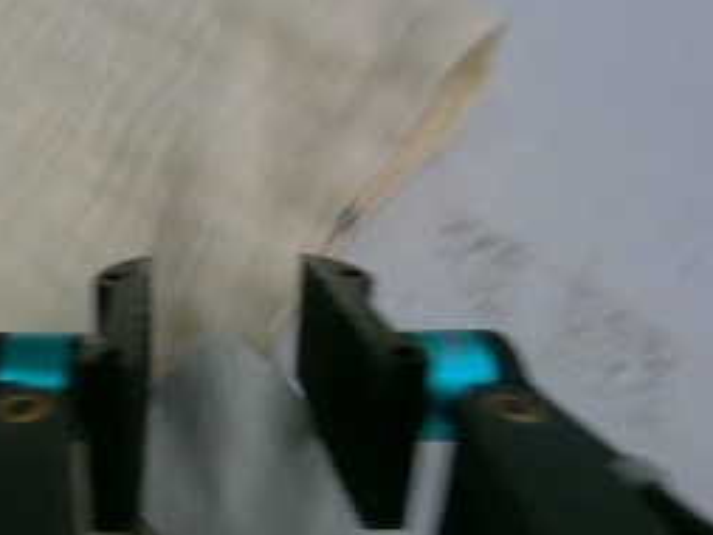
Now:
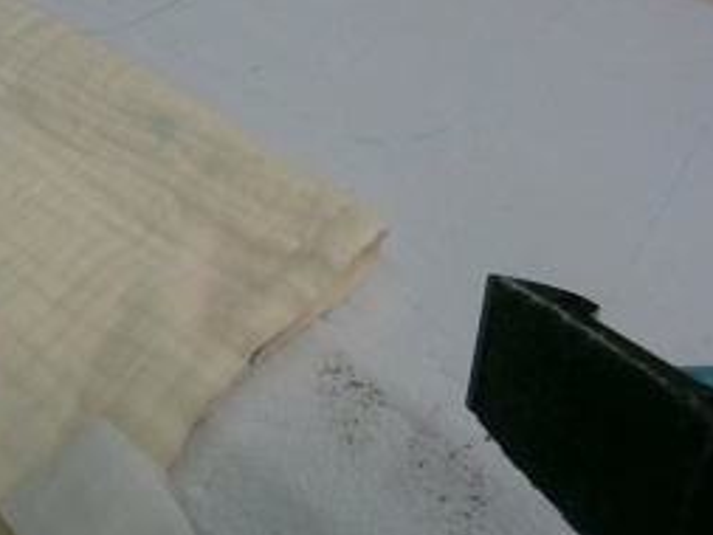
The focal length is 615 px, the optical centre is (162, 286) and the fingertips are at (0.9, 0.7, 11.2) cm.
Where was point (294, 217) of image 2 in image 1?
[373, 11]
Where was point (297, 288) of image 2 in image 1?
[385, 113]
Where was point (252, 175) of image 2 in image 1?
out of view
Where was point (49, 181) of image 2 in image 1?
[57, 17]
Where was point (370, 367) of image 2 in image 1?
[503, 218]
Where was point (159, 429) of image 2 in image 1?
[243, 329]
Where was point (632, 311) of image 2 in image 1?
out of view
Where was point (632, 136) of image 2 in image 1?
out of view
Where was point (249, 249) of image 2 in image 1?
[315, 62]
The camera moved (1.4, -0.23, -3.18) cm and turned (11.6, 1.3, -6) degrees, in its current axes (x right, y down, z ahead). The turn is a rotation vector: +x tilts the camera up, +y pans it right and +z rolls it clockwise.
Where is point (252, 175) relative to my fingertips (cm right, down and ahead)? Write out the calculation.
In image 1: out of view, so can't triangulate
Depth ≈ 18.4 cm
Right of the camera = (x - centre x) × depth / focal length = (252 - 162) × 18.4 / 615 = 2.7 cm
Down from the camera = (y - centre y) × depth / focal length = (175 - 286) × 18.4 / 615 = -3.3 cm
From the fingertips = (right, down, depth) - fingertips = (2.7, -3.3, 18.4) - (0.9, 0.7, 11.2) = (1.8, -4.0, 7.2) cm
Between the fingers? no
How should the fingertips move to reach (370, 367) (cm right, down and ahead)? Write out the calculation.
In image 1: (503, 218)
Lens distortion: small
Without the rotation = (503, 218) rotated by (-11.6, -1.3, 6) degrees = (485, 378)
Parallax in x = 485 - 370 = 115 px
Pixels from centre = 485 - 162 = 323 px
Depth = (focal length × move right - pixels from centre × move ahead) / parallax = (615 × 1.4 - 323 × (-3.18)) / 115 = (861 - (-1027.14)) / 115 = 1888.14 / 115 = 16.4 cm
Right of the camera = (x - centre x) × depth / focal length = (370 - 162) × 16.4 / 615 = 5.5 cm
Down from the camera = (y - centre y) × depth / focal length = (367 - 286) × 16.4 / 615 = 2.2 cm
From the fingertips = (right, down, depth) - fingertips = (5.5, 2.2, 16.4) - (0.9, 0.7, 11.2) = (4.6, 1.5, 5.2) cm
Between the fingers? no
